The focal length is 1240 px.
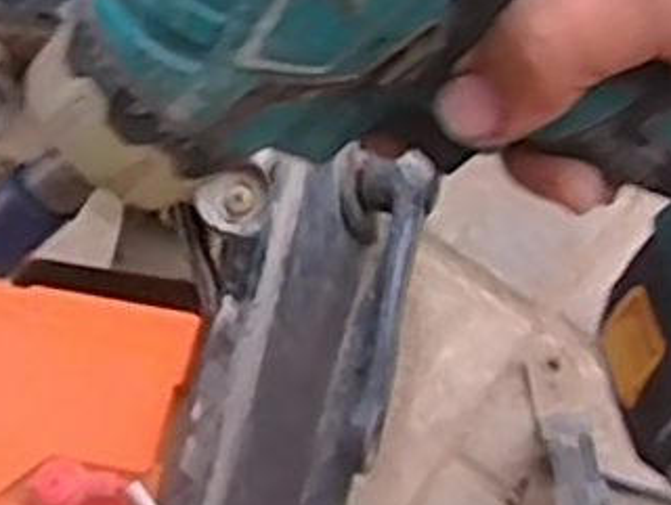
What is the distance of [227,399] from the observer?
1.335ft

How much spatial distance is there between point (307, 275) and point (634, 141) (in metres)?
0.178

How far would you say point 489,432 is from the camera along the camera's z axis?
28.45 inches

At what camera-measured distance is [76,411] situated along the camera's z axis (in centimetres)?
42.5

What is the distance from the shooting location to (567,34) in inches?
9.49

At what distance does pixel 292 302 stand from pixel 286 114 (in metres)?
0.169

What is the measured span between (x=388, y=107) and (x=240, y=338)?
15.6cm

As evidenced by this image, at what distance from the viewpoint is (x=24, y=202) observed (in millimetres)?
294

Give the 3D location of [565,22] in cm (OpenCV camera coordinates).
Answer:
(4.5, -4.6, 24.1)

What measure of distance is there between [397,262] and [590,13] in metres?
0.221

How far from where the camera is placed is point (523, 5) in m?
0.249

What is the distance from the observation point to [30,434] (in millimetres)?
426

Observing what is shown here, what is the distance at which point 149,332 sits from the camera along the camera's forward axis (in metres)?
0.423

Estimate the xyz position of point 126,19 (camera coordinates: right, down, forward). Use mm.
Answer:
(-41, -46, 253)

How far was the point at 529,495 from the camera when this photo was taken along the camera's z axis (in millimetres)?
706

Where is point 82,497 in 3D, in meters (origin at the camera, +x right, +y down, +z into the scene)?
(-0.079, 0.077, 0.408)
